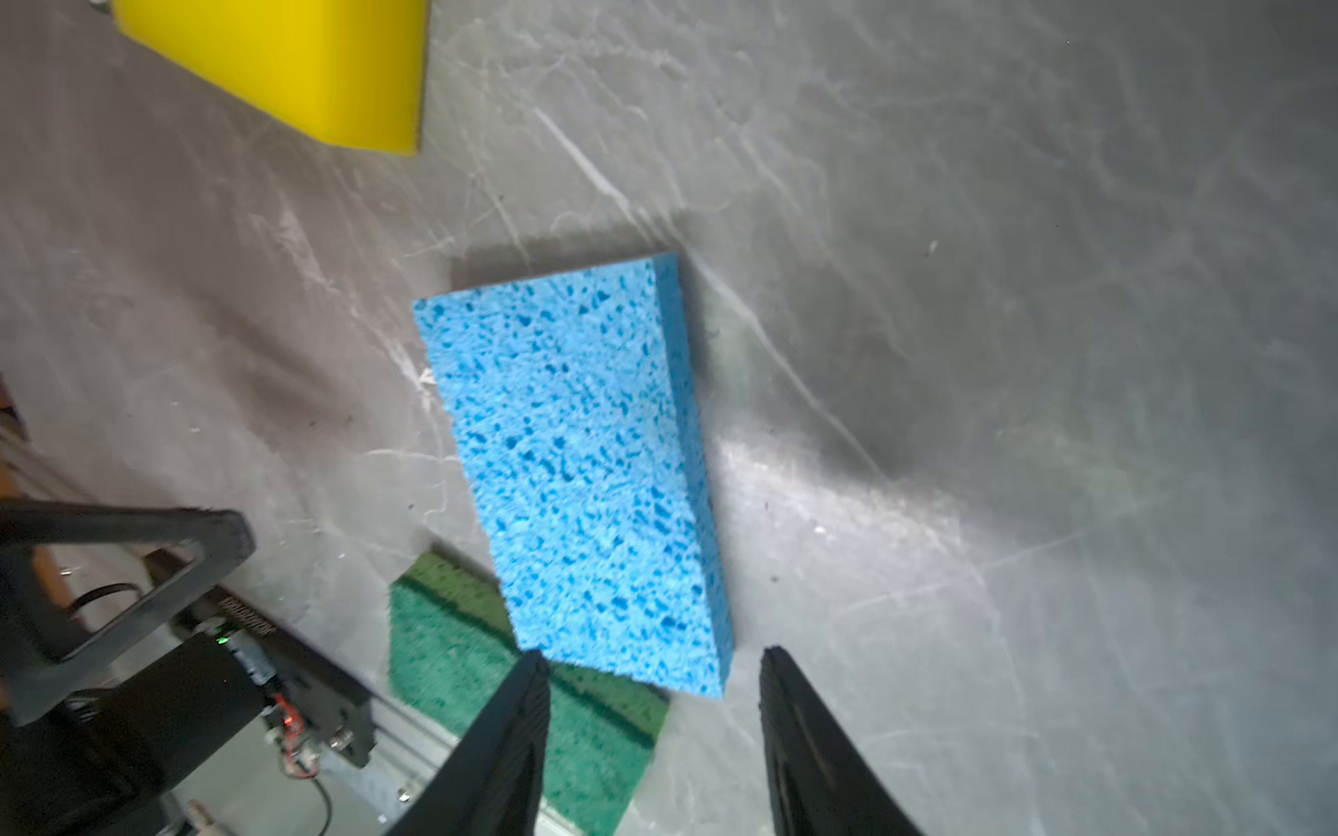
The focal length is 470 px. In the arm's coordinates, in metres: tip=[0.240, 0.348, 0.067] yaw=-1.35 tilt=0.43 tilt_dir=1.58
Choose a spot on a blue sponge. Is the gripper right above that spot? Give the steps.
Blue sponge: at (559, 355)
Going straight down, the gripper lands at: (705, 552)
Offset right in the image ≈ -0.042 m
Offset up in the image ≈ 0.047 m
Image right, in the arm's axes = (cos(yaw), sin(yaw)) = (cos(-1.35), sin(-1.35)) = (0.219, -0.976)
Image up, in the arm's axes = (-sin(yaw), cos(yaw)) = (0.976, 0.219)
Move = offset right × image right + offset up × image up = -0.042 × (0.219, -0.976) + 0.047 × (0.976, 0.219) = (0.037, 0.051) m
New position = tip + move = (0.240, 0.348) + (0.037, 0.051) = (0.277, 0.399) m
Distance to move = √(0.037² + 0.051²) = 0.063 m
Lined up (within 0.02 m)? 0.063 ≥ 0.02, so no
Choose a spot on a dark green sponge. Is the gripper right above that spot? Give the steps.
Dark green sponge: at (453, 642)
Going straight down, the gripper lands at: (705, 552)
Offset right in the image ≈ -0.096 m
Offset up in the image ≈ -0.064 m
Image right, in the arm's axes = (cos(yaw), sin(yaw)) = (cos(-1.35), sin(-1.35)) = (0.219, -0.976)
Image up, in the arm's axes = (-sin(yaw), cos(yaw)) = (0.976, 0.219)
Move = offset right × image right + offset up × image up = -0.096 × (0.219, -0.976) + (-0.064) × (0.976, 0.219) = (-0.083, 0.080) m
New position = tip + move = (0.240, 0.348) + (-0.083, 0.080) = (0.157, 0.428) m
Distance to move = √((-0.083)² + 0.080²) = 0.115 m
Lined up (within 0.02 m)? 0.115 ≥ 0.02, so no
